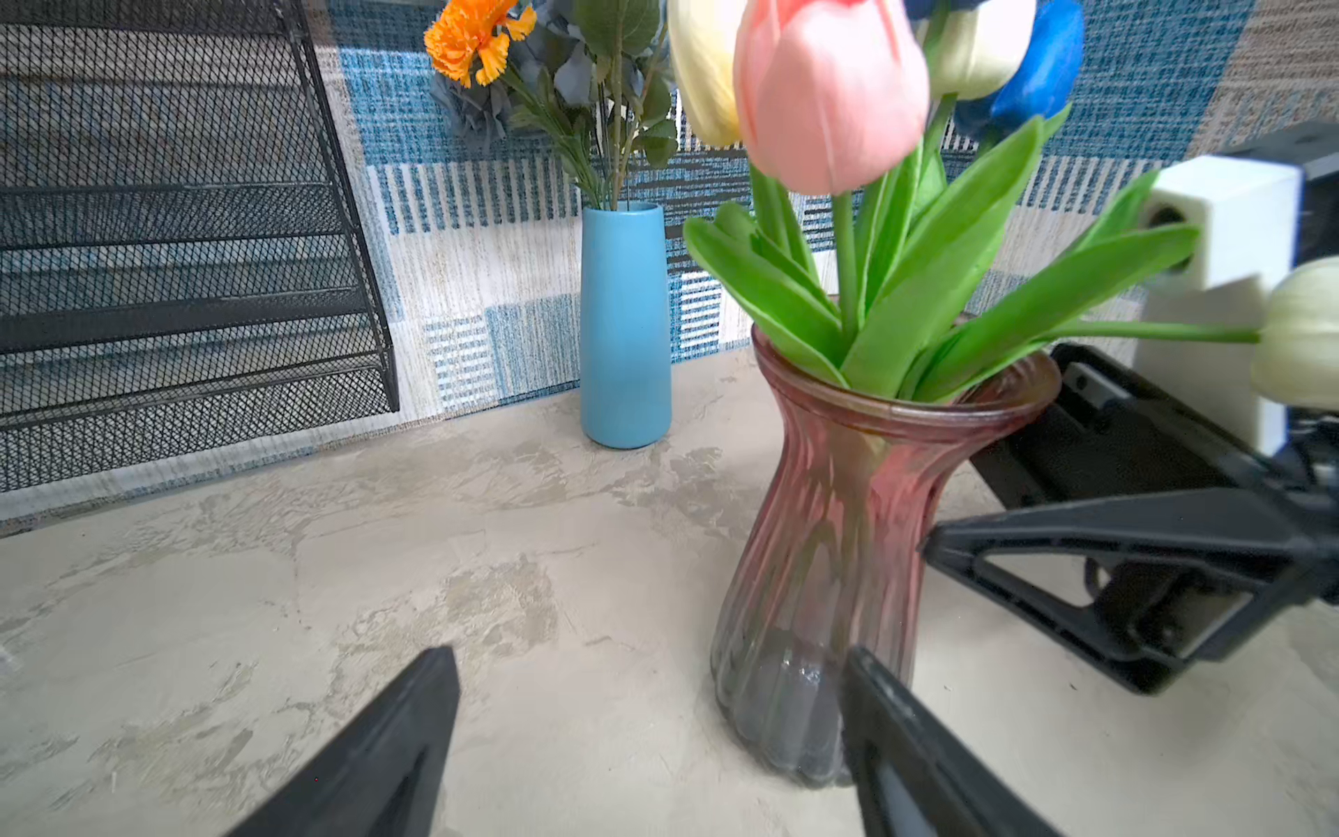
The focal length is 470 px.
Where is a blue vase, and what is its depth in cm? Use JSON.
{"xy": [625, 280], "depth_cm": 40.7}
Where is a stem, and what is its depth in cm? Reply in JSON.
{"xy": [844, 222], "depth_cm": 12.1}
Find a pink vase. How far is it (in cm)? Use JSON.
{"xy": [825, 588], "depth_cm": 19.2}
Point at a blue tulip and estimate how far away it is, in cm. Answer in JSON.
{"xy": [1039, 88], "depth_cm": 15.2}
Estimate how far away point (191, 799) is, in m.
0.240
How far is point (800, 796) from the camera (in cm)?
24.0
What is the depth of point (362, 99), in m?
0.425
